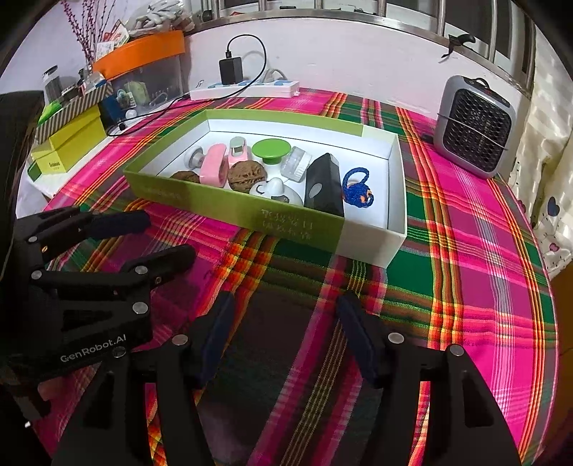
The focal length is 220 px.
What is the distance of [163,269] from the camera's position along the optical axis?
0.364 feet

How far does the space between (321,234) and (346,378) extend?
0.09m

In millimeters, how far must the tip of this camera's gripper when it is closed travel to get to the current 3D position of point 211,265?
55

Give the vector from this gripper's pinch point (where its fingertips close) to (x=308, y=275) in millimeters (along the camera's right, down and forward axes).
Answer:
(13, -15, 6)

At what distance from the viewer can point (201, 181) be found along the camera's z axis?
173 mm

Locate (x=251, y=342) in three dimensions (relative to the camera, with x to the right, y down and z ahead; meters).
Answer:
(-0.019, 0.056, 0.110)

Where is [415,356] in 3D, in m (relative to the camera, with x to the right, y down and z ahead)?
(0.047, 0.041, 0.060)

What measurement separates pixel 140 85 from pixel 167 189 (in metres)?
0.49

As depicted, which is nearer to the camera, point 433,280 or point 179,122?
point 433,280

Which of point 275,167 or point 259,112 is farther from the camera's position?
point 259,112

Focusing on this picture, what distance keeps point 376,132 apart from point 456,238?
132 mm

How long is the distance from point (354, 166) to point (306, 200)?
8.8 cm

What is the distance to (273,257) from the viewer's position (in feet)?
0.47

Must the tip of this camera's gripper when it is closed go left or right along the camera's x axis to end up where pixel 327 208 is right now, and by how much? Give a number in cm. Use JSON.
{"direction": "right", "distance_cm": 2.6}

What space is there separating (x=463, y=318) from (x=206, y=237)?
19.6 cm

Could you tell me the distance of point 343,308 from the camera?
10.4cm

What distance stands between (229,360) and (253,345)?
0.64 inches

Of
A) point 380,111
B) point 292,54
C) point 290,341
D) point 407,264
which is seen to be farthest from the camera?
point 292,54

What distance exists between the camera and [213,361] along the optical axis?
71 mm

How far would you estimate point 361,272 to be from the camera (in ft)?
0.44

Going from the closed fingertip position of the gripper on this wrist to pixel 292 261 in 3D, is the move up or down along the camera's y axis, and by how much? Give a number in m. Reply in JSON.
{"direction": "up", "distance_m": 0.023}

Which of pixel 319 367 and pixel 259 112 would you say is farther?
pixel 259 112

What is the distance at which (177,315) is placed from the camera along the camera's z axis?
11.8cm

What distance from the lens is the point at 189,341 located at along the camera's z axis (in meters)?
0.07

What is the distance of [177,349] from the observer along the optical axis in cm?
6.5

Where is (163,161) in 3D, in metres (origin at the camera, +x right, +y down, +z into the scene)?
(-0.138, -0.089, 0.211)

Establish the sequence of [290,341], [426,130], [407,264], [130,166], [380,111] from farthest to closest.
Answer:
1. [380,111]
2. [426,130]
3. [130,166]
4. [407,264]
5. [290,341]
